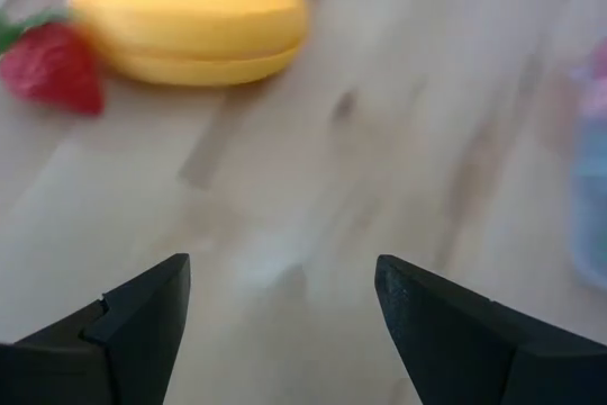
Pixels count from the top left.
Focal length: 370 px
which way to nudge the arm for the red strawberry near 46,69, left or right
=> left
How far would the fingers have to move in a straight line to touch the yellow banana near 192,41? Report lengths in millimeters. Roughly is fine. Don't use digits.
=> eighty-four millimetres
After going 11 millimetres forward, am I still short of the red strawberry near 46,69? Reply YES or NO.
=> YES
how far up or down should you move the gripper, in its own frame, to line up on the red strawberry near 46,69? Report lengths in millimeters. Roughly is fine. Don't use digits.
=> up by fifty-seven millimetres
